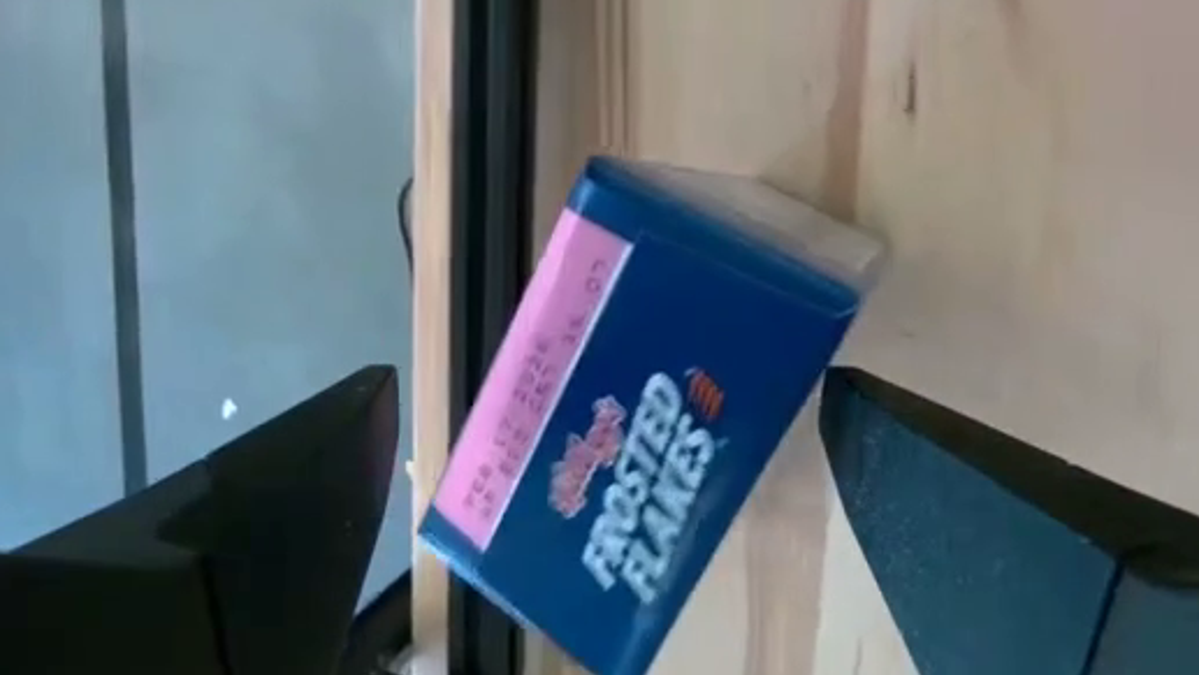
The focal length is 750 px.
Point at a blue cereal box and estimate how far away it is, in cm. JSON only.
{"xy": [699, 279], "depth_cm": 10.2}
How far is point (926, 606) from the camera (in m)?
0.083
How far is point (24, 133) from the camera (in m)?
1.675
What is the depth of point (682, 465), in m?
0.105
